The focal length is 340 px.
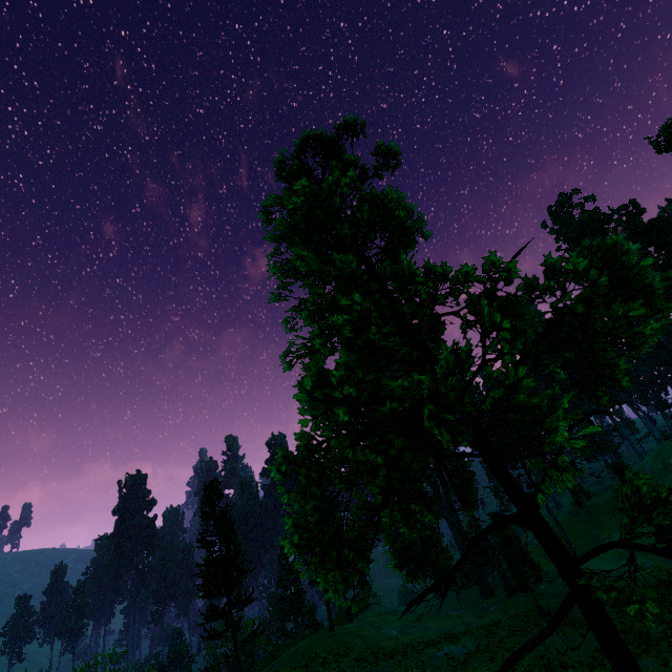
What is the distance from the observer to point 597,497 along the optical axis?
2304 inches

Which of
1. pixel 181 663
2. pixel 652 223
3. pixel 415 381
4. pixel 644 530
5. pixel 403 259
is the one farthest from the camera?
pixel 181 663

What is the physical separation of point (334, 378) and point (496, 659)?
3157 centimetres

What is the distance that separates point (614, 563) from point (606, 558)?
502 cm

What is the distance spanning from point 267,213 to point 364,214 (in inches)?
193

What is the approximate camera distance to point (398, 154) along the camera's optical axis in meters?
10.3

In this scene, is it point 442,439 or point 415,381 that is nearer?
point 442,439

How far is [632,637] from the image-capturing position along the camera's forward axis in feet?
66.7

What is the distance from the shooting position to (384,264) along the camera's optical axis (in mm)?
7906

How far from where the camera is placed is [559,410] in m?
3.10

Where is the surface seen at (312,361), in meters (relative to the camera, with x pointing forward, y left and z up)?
(4.27, 0.30, -0.33)

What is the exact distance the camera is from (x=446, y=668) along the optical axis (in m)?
24.4

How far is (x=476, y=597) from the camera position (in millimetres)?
36062

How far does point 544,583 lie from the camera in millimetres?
31531

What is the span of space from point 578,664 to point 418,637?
43.9ft

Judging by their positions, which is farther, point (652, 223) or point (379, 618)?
point (652, 223)

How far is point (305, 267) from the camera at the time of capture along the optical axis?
662cm

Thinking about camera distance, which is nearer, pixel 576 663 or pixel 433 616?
pixel 576 663

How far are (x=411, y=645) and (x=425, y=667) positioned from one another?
3.32 metres

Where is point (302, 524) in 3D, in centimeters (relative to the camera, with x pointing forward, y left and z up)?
(527, 52, -296)

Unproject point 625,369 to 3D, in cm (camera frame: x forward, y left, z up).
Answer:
(577, -497, -57)

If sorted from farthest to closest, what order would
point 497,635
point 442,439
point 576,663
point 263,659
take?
point 263,659 → point 497,635 → point 576,663 → point 442,439

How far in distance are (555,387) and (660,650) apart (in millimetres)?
22299
